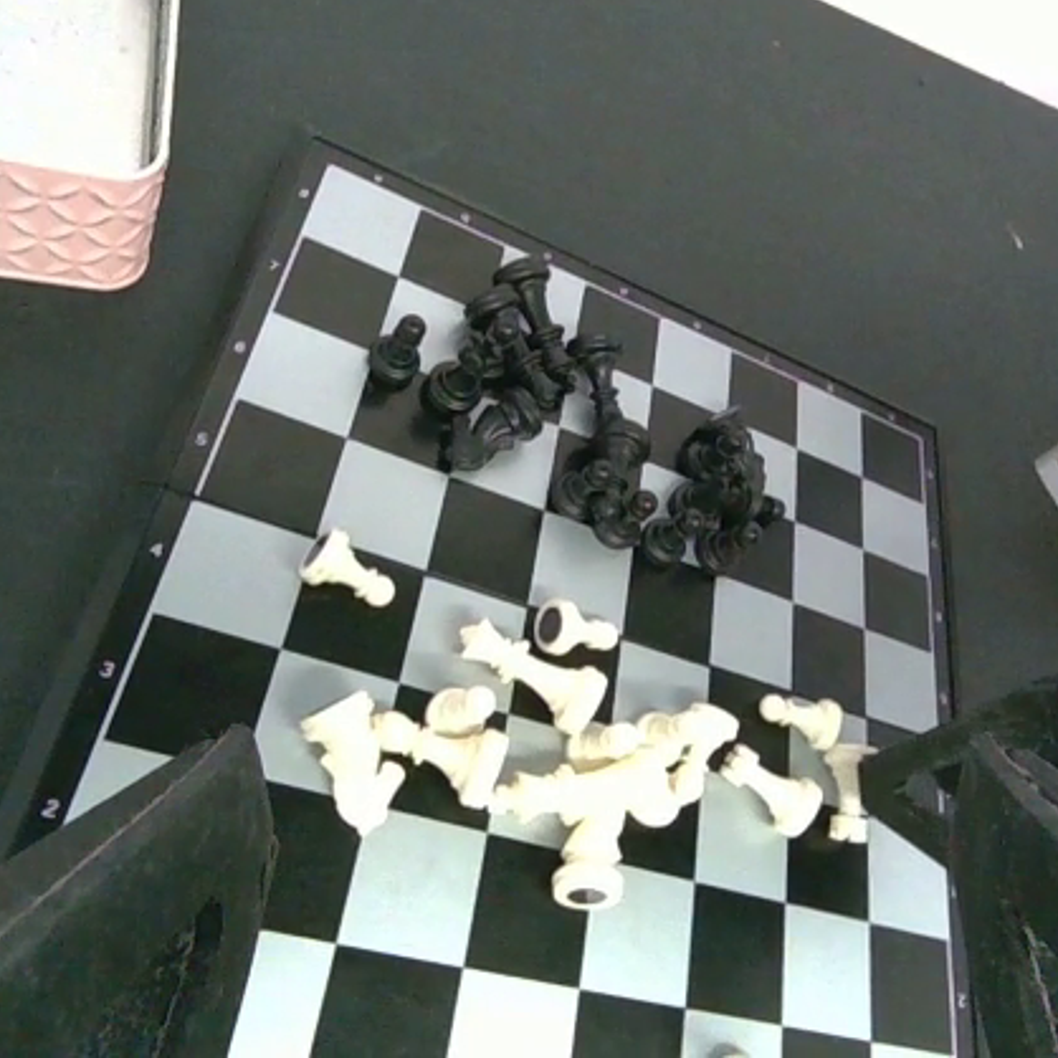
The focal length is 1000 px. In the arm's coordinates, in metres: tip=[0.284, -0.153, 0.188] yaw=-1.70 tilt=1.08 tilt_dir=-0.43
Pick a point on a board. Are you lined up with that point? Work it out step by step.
Board: pixel (416, 937)
Going straight down, the gripper lands at: (254, 946)
Offset right in the image ≈ 0.037 m
Offset up in the image ≈ 0.005 m
Image right, in the arm's axes = (cos(yaw), sin(yaw)) = (cos(-1.70), sin(-1.70)) = (-0.129, -0.992)
Image up, in the arm's axes = (-sin(yaw), cos(yaw)) = (0.992, -0.129)
Move = offset right * image right + offset up * image up = 0.037 * (-0.129, -0.992) + 0.005 * (0.992, -0.129) = (0.000, -0.037) m
New position = tip + move = (0.284, -0.153) + (0.000, -0.037) = (0.284, -0.190) m
Distance to move = sqrt(0.000^2 + (-0.037)^2) = 0.037 m
Lined up (within 0.02 m)? 0.037 >= 0.02, so no
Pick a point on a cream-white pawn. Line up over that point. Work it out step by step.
Cream-white pawn: pixel (793, 803)
Going straight down, the gripper lands at: (254, 946)
Offset right in the image ≈ 0.140 m
Offset up in the image ≈ 0.045 m
Image right, in the arm's axes = (cos(yaw), sin(yaw)) = (cos(-1.70), sin(-1.70)) = (-0.129, -0.992)
Image up, in the arm's axes = (-sin(yaw), cos(yaw)) = (0.992, -0.129)
Move = offset right * image right + offset up * image up = 0.140 * (-0.129, -0.992) + 0.045 * (0.992, -0.129) = (0.027, -0.145) m
New position = tip + move = (0.284, -0.153) + (0.027, -0.145) = (0.311, -0.298) m
Distance to move = sqrt(0.027^2 + (-0.145)^2) = 0.147 m
Lined up already (within 0.02 m)? 0.147 >= 0.02, so no
